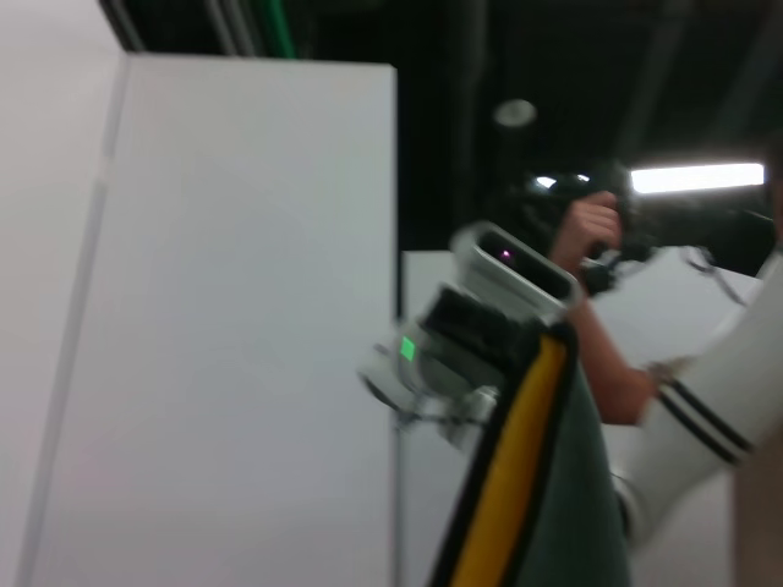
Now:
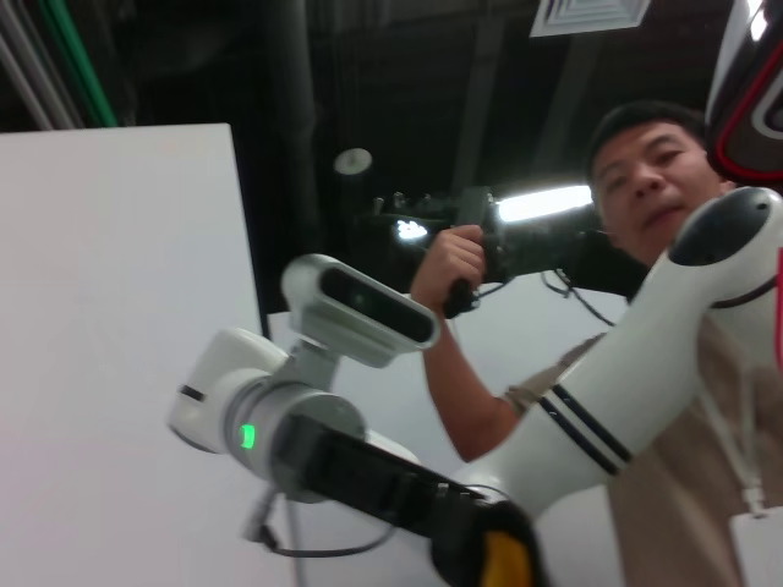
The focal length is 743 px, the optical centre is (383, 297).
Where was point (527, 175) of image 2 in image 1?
[700, 147]
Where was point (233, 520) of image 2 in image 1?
[347, 425]
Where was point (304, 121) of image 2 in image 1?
[471, 68]
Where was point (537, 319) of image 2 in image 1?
[675, 295]
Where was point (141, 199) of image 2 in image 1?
[306, 130]
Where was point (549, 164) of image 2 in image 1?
[727, 137]
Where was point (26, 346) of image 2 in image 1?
[196, 247]
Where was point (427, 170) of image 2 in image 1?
[591, 130]
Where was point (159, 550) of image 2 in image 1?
[283, 438]
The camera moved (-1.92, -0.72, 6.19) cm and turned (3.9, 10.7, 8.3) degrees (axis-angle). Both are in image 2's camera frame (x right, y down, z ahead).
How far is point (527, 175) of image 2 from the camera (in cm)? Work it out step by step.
In image 1: (700, 147)
Lens distortion: small
Without the rotation = (700, 147) rotated by (-3.9, -10.7, -8.3) degrees = (525, 174)
Parallax in x = 525 - 527 = -2 px, too small to triangulate
Depth by eye ≈ 445.2 cm
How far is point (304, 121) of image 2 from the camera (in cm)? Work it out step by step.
In image 1: (471, 68)
Lens distortion: small
Without the rotation = (471, 68) rotated by (-3.9, -10.7, -8.3) degrees = (302, 122)
Parallax in x = 302 - 304 = -2 px, too small to triangulate
Depth by eye ≈ 317.8 cm
